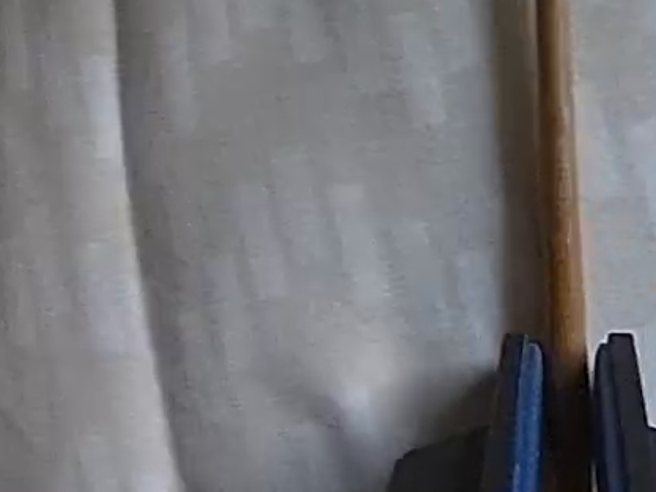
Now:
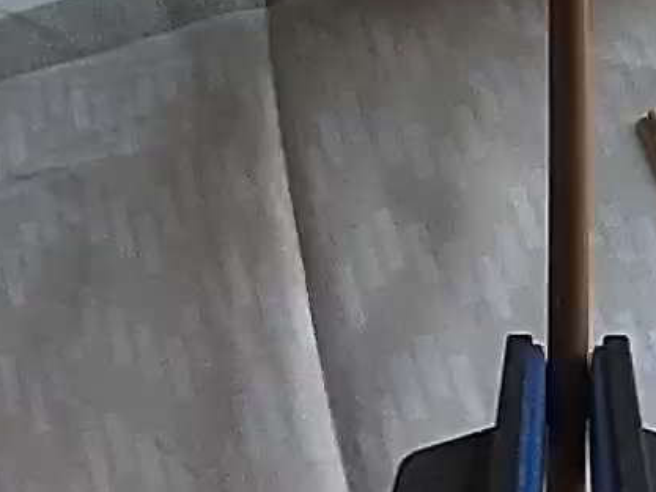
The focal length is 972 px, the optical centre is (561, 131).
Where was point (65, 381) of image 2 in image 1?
out of view
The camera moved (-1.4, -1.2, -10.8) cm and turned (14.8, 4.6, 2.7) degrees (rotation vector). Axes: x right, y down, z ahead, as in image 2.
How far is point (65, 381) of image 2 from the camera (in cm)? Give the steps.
Match in image 1: out of view, so can't triangulate
Estimated depth ≈ 22.0 cm
